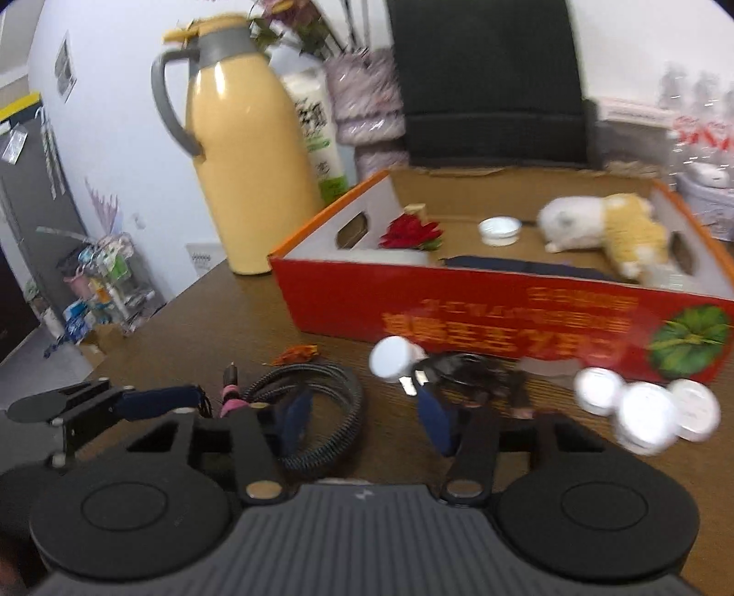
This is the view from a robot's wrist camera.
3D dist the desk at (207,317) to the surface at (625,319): 0.358 m
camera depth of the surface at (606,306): 0.144 m
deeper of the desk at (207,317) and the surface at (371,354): The desk at (207,317)
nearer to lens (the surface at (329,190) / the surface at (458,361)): The surface at (458,361)
